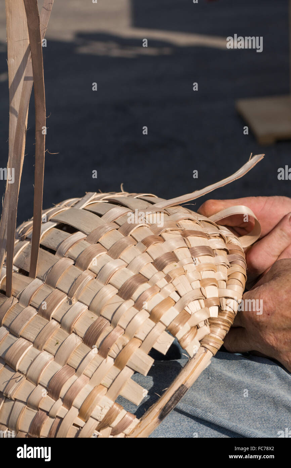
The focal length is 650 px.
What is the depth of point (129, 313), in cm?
40.2
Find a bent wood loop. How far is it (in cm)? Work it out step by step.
Pixel: (243, 211)
Edges: (221, 209), (258, 237)
Apparent size = sqrt((258 - 221)**2 + (237 - 209)**2) = 46 px
Real size ~ 3.4 cm
Depth = focal length * real size / apparent size = 650 * 3.4 / 46 = 48.0 cm
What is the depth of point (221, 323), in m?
0.423
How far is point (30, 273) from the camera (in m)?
0.425
